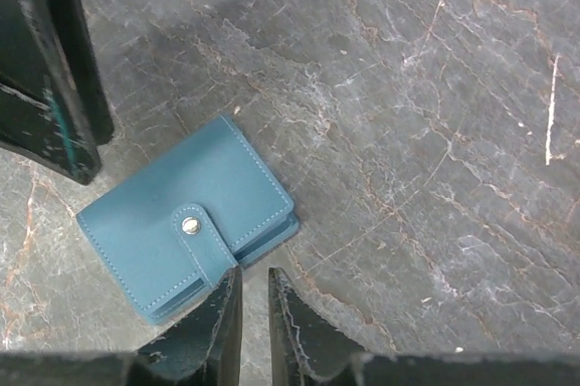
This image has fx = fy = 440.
how far forward along the approach axis is the wallet relative to the finger tips
Give it in cm.
7.2 centimeters.
Left or right: which way must the jaws travel to line up with the wallet?
Left.
